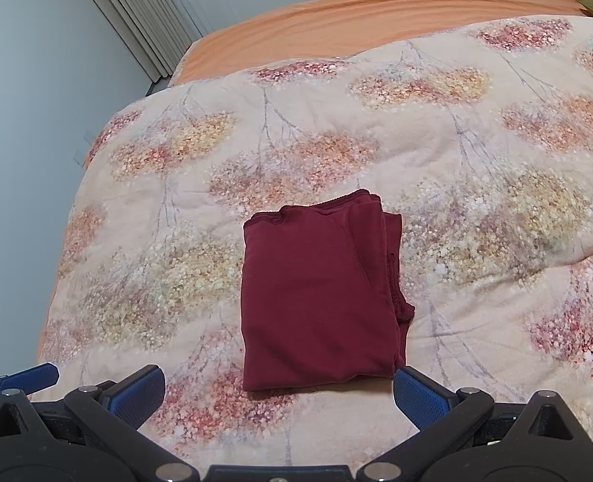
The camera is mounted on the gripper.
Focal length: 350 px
closest between the quilt at (489,185) and the surface at (350,331) ... surface at (350,331)
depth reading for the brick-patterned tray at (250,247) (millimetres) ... not found
true distance the surface at (161,274) to the surface at (27,159) (millimetres) ... 1392
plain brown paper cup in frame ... no
